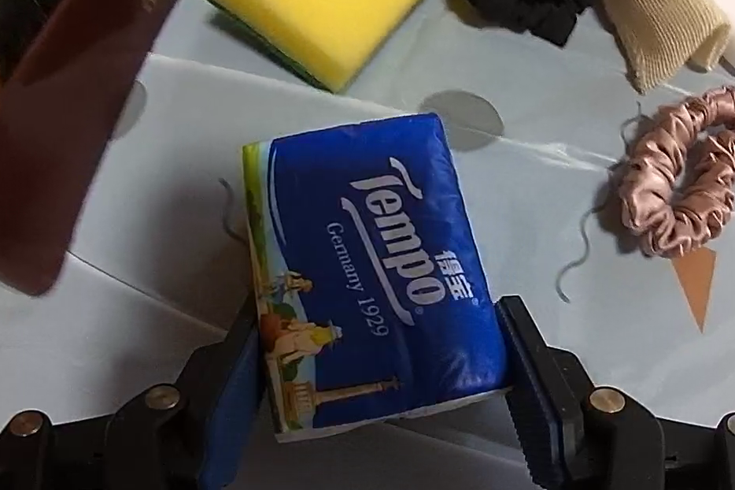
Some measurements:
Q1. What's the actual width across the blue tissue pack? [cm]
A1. 5.0

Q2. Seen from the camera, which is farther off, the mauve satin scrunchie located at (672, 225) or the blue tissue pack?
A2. mauve satin scrunchie

